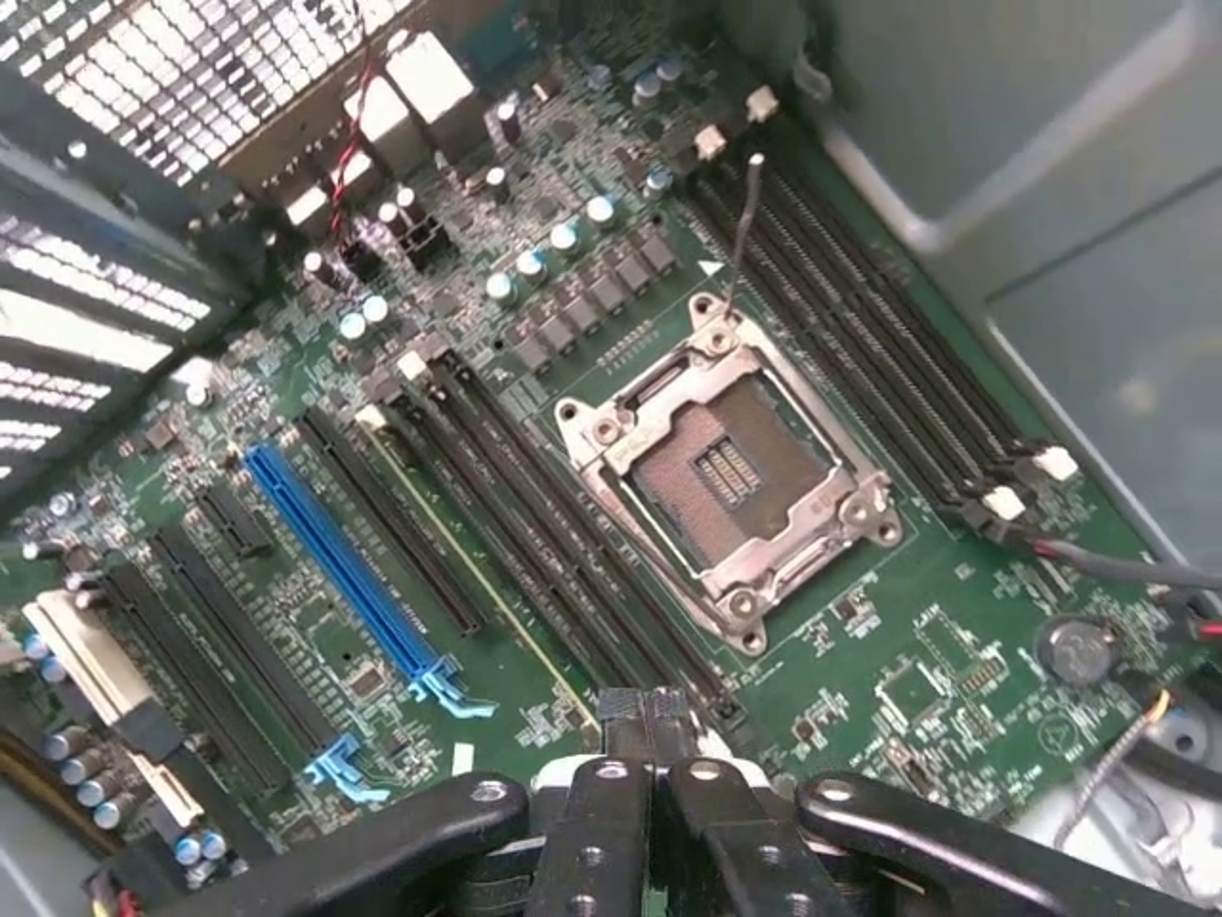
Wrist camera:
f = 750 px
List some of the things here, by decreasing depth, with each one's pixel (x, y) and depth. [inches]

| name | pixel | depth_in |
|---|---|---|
| green computer motherboard | [422, 411] | 9.6 |
| black PCIe slot | [766, 268] | 9.6 |
| cylindrical capacitor | [648, 86] | 9.6 |
| cylindrical capacitor | [600, 211] | 9.5 |
| cylindrical capacitor | [73, 740] | 9.5 |
| cylindrical capacitor | [508, 119] | 9.5 |
| cylindrical capacitor | [531, 266] | 9.5 |
| cylindrical capacitor | [499, 289] | 9.5 |
| black PCIe slot | [562, 606] | 9.5 |
| cylindrical capacitor | [39, 551] | 9.4 |
| cylindrical capacitor | [75, 770] | 9.4 |
| cylindrical capacitor | [495, 178] | 9.4 |
| cylindrical capacitor | [115, 810] | 9.4 |
| cylindrical capacitor | [92, 791] | 9.4 |
| black PCIe slot | [186, 566] | 9.4 |
| black PCIe slot | [210, 700] | 9.4 |
| black RAM slot | [237, 528] | 9.4 |
| black PCIe slot | [392, 526] | 9.3 |
| black PCIe slot | [680, 658] | 9.3 |
| blue PCIe slot | [428, 673] | 9.0 |

